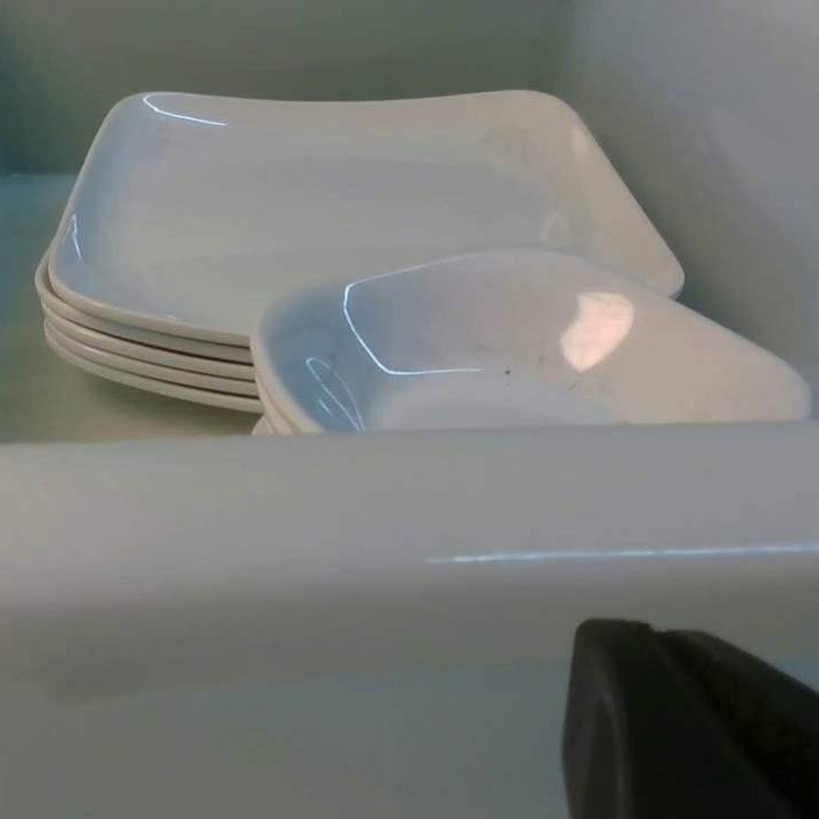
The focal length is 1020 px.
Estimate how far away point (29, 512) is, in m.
0.13
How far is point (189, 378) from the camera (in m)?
0.36
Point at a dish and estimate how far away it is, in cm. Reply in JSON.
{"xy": [248, 200], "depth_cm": 47.0}
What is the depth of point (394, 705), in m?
0.14
